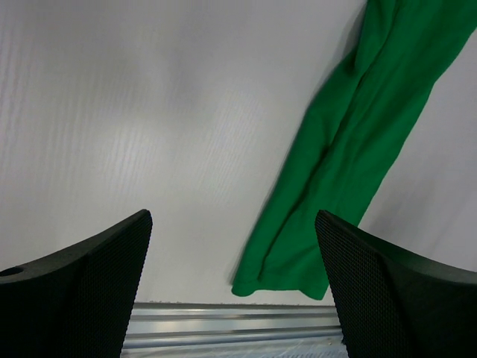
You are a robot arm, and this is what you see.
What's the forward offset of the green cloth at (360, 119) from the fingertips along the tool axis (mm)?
169

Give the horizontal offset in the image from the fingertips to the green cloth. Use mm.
right: 136

